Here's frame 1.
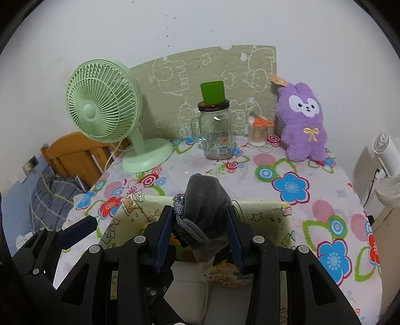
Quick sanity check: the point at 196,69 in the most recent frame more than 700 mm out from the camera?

no

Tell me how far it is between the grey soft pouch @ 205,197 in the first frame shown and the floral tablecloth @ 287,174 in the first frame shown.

260 mm

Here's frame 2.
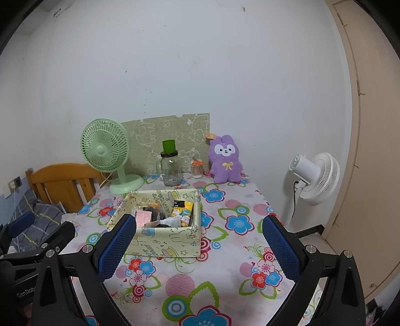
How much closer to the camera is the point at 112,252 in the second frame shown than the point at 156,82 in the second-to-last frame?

346 mm

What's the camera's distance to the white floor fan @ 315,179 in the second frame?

600 mm

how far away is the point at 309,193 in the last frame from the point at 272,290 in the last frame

589 mm

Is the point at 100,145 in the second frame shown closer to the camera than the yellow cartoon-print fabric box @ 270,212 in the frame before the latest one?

no

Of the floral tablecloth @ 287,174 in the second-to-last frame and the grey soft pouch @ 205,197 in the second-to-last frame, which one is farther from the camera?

the floral tablecloth

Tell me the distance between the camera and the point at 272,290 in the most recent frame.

204 mm

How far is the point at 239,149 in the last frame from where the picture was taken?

744 mm

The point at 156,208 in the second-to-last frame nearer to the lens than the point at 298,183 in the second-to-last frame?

yes

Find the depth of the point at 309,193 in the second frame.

612 mm

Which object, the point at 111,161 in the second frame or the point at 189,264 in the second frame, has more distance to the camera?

the point at 111,161 in the second frame

